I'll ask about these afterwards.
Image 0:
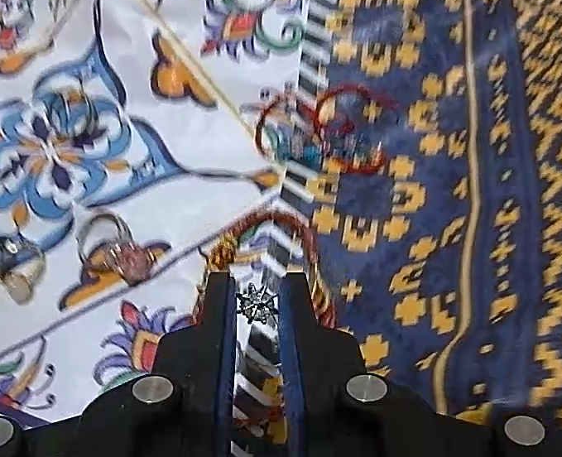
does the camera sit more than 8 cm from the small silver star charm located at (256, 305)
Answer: Yes
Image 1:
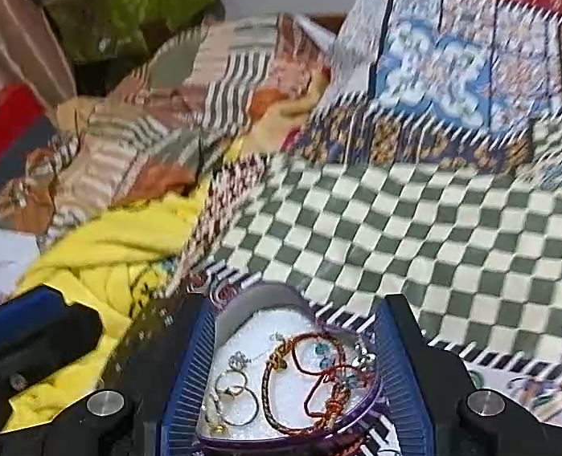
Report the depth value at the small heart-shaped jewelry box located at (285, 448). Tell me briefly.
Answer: Approximately 22.6 cm.
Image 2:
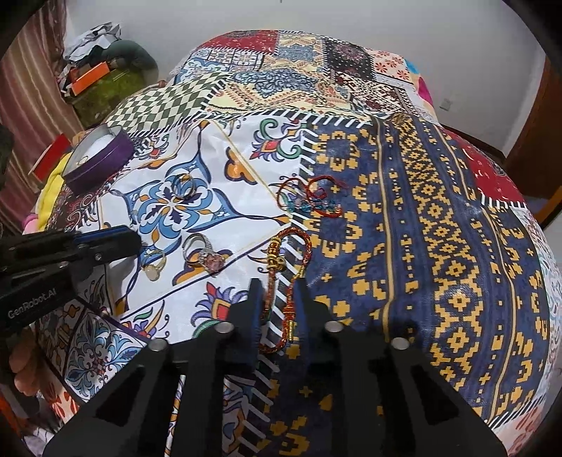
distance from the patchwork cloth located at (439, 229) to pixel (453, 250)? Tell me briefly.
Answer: The distance is about 2.2 cm.
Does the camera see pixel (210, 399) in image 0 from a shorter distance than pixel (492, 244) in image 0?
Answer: Yes
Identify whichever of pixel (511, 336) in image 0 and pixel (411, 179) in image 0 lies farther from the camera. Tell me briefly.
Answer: I think pixel (411, 179) in image 0.
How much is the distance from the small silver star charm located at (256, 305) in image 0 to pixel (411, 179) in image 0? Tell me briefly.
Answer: Close to 7.0 cm.
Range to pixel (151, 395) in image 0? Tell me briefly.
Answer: Its depth is about 7.8 cm.
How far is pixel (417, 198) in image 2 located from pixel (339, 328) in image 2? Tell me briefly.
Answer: That's roughly 10.8 cm.
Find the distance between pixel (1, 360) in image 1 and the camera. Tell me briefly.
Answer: It's about 13.0 cm away.
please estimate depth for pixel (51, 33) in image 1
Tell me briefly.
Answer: I'd say 150.2 cm.
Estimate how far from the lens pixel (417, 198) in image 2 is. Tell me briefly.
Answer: About 12.5 cm.
